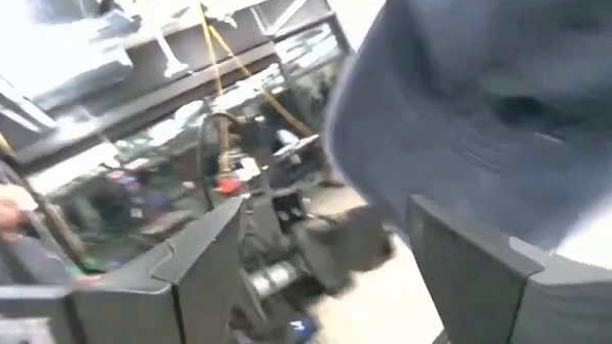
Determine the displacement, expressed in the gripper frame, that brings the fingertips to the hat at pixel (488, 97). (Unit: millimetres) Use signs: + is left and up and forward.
(-98, +21, +97)

